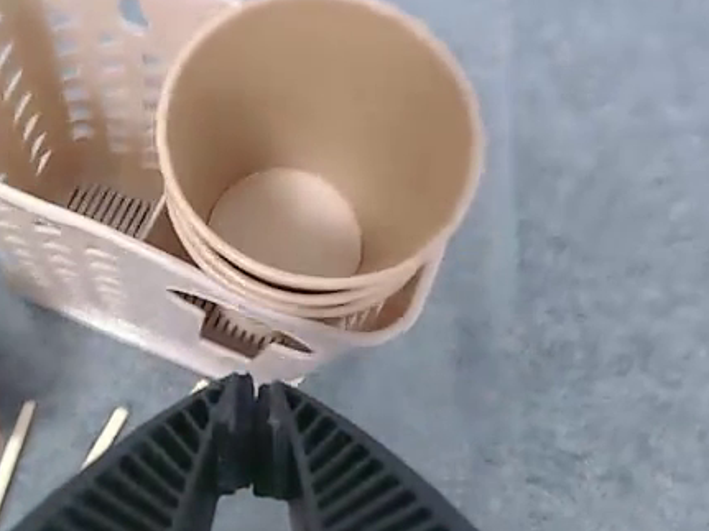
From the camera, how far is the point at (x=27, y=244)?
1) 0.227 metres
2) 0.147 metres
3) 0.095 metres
1
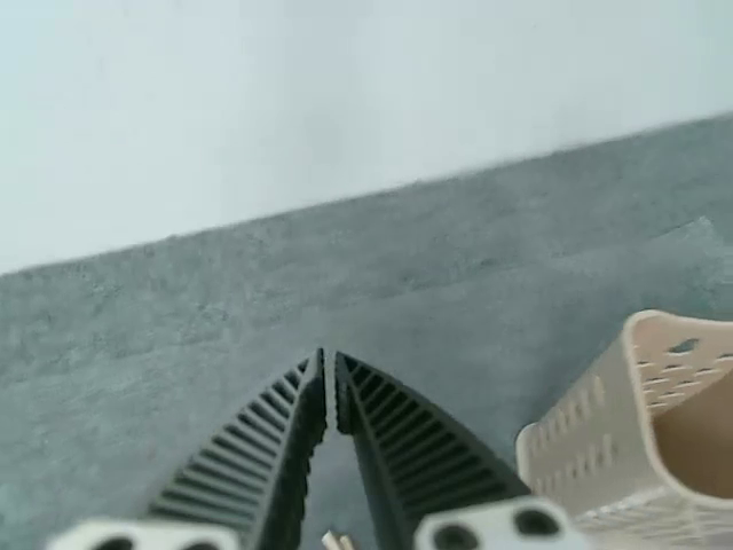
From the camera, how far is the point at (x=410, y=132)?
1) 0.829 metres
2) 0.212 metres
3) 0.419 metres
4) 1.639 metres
3
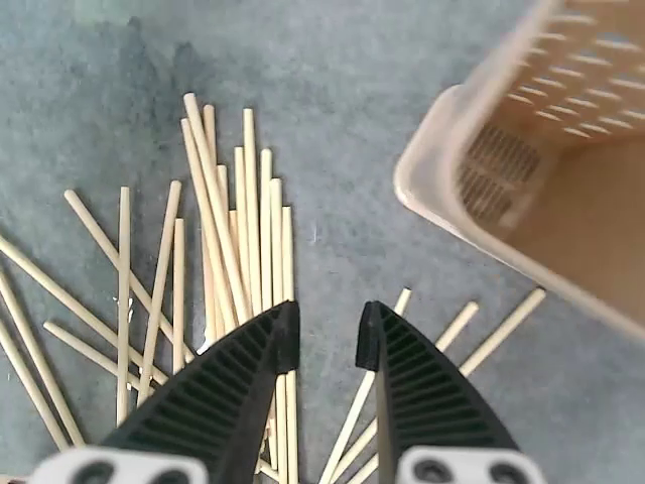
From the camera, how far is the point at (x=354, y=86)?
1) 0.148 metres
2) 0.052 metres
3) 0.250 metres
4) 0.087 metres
3
